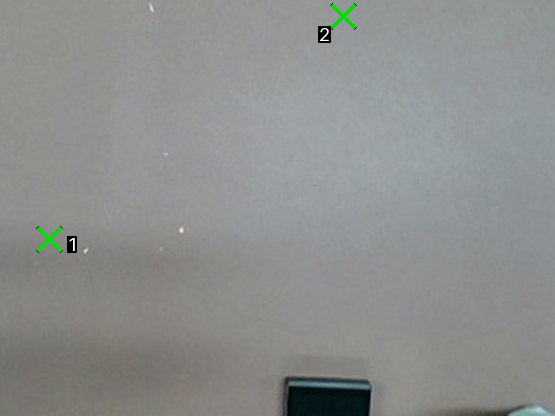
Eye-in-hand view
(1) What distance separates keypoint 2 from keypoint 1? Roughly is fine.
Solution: 30 cm.
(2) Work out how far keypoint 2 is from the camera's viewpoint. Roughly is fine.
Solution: 56 cm.
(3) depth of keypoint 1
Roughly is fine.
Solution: 55 cm.
